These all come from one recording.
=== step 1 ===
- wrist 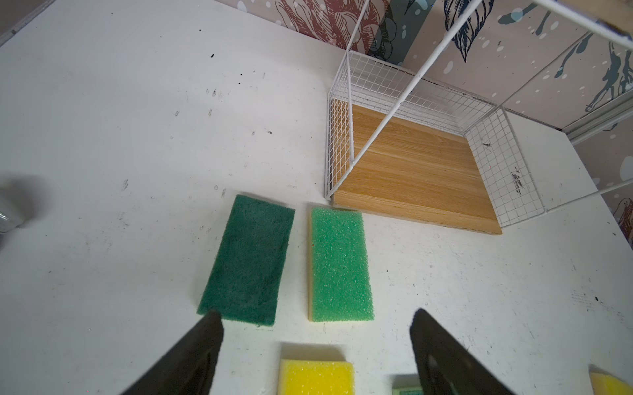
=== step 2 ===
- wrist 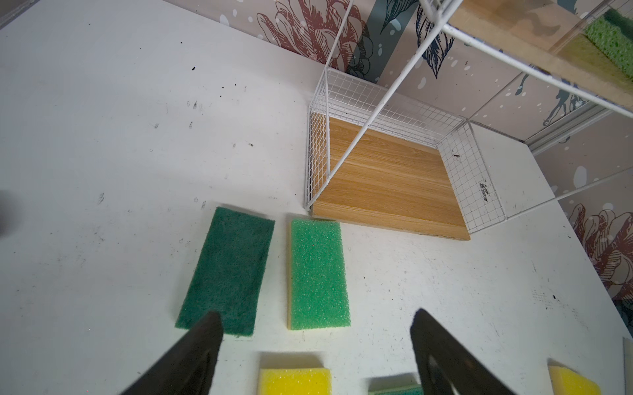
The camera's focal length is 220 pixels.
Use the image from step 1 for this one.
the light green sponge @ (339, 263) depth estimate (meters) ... 0.25
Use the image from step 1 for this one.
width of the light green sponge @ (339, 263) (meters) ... 0.07
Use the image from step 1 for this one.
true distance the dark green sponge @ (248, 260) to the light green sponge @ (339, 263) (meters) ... 0.10
